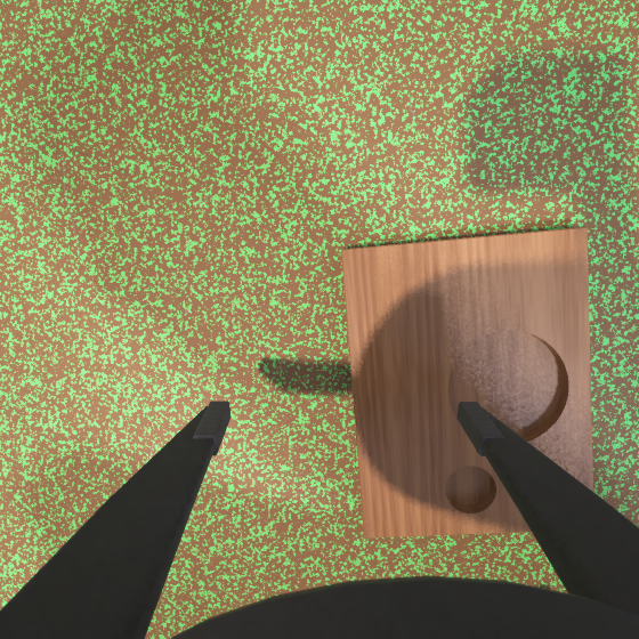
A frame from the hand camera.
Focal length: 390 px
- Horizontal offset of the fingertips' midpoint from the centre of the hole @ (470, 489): 6.6cm
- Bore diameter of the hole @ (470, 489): 2.0cm
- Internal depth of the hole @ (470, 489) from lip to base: 0.6cm
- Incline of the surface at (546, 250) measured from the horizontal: 0 deg
